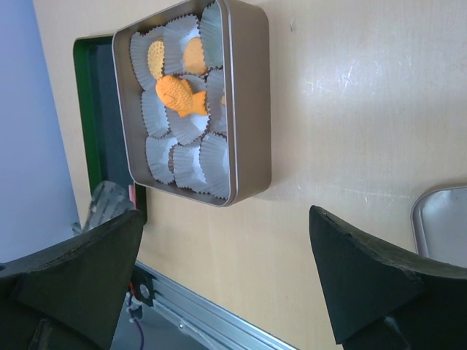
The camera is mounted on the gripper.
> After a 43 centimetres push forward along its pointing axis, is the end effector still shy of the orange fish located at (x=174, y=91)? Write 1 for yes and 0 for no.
0
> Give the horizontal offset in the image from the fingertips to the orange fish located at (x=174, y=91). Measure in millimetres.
Left: 59 millimetres.
